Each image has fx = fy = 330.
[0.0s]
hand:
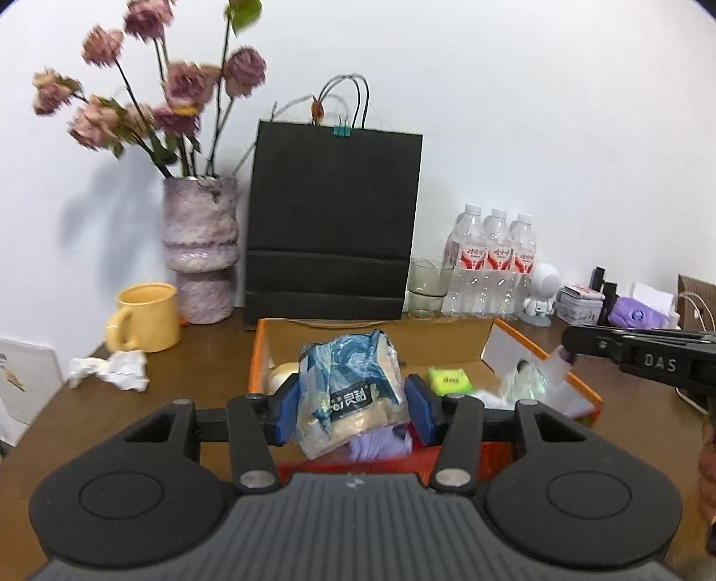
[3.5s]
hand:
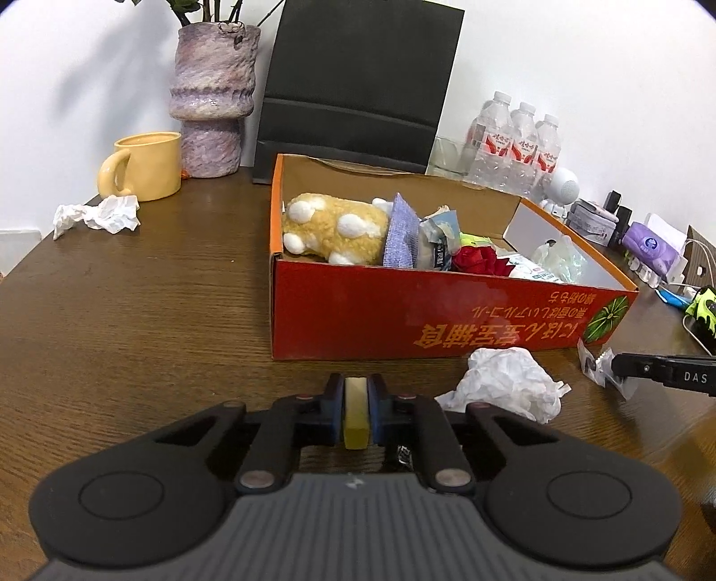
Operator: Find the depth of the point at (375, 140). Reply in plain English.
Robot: Seen from the camera, the point at (375, 140) lies at a depth of 44.4 centimetres.
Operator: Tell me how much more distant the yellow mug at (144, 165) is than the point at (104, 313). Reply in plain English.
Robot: The distance from the camera to the yellow mug at (144, 165) minus the distance to the point at (104, 313) comes out to 13.1 centimetres.
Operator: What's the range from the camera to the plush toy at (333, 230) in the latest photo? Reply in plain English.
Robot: In camera coordinates, the plush toy at (333, 230) in the latest photo has a depth of 26.0 centimetres.
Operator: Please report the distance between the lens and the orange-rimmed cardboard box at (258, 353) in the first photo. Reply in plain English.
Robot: The orange-rimmed cardboard box at (258, 353) in the first photo is at a depth of 30.7 centimetres.
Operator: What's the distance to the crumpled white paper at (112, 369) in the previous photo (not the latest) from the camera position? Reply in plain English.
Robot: Measured from the camera, the crumpled white paper at (112, 369) in the previous photo (not the latest) is 33.1 centimetres away.
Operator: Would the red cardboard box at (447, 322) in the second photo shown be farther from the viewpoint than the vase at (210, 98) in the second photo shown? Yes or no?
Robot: no
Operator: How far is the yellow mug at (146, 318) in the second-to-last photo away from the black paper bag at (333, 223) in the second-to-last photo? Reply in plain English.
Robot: A straight line from the yellow mug at (146, 318) in the second-to-last photo to the black paper bag at (333, 223) in the second-to-last photo would be 30.6 centimetres long.
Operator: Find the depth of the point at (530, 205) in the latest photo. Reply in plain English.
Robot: The distance between the camera and the point at (530, 205) in the latest photo comes out to 39.7 centimetres.
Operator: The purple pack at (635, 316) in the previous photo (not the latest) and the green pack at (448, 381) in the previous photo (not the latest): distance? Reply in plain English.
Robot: Measured in 3D, the distance from the purple pack at (635, 316) in the previous photo (not the latest) to the green pack at (448, 381) in the previous photo (not the latest) is 51.3 centimetres.
